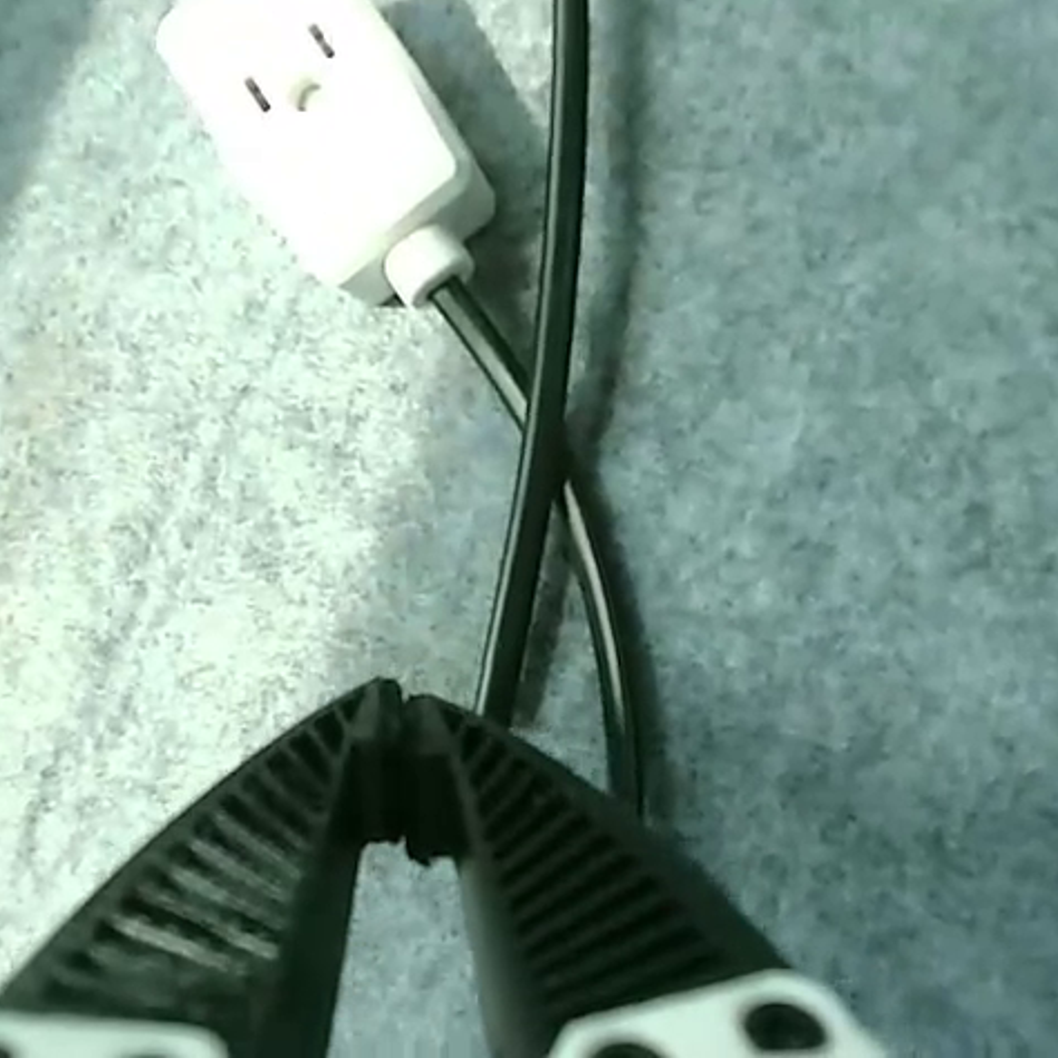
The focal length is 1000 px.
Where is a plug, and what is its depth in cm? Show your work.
Position in the image: (322, 114)
Endpoints: (238, 188), (421, 72)
Size in the image = √((421 - 238)² + (188 - 72)²) = 217 px
Real size ≈ 3.2 cm
Depth = focal length · real size / size in the image = 1000 · 3.2 / 217 = 14.7 cm
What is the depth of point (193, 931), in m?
0.085
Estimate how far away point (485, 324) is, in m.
0.147
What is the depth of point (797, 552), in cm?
13.4
